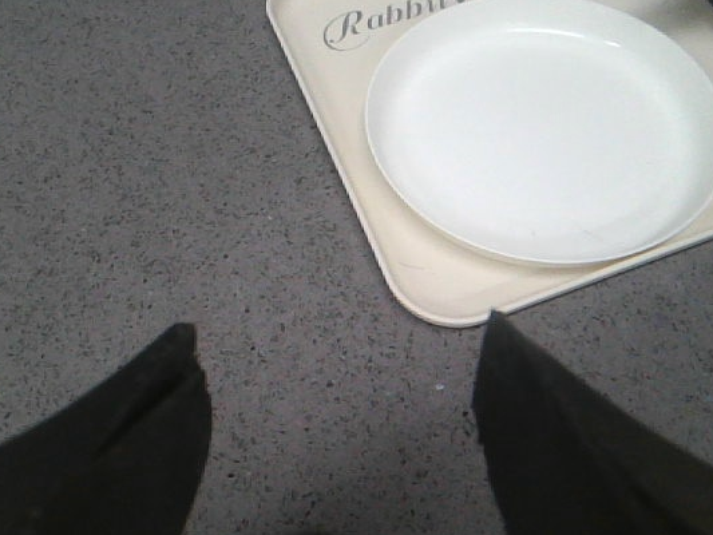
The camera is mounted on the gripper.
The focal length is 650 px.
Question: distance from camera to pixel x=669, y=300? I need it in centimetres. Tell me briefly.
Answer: From where the picture was taken, pixel x=669, y=300 is about 30.8 centimetres away.

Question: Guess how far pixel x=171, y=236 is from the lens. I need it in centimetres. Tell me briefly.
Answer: The distance from the camera to pixel x=171, y=236 is 33.7 centimetres.

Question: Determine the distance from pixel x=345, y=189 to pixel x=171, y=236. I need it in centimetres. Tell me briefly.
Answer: The Euclidean distance from pixel x=345, y=189 to pixel x=171, y=236 measures 9.4 centimetres.

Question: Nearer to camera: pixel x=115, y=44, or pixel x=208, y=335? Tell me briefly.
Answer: Of the two, pixel x=115, y=44 and pixel x=208, y=335, the one nearest the camera is pixel x=208, y=335.

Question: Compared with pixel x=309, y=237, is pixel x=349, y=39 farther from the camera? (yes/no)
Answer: yes

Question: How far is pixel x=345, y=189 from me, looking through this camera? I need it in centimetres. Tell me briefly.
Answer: Pixel x=345, y=189 sits 34.7 centimetres from the camera.

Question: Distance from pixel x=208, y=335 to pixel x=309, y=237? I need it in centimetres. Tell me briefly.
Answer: Going straight from pixel x=309, y=237 to pixel x=208, y=335 covers 7.0 centimetres.

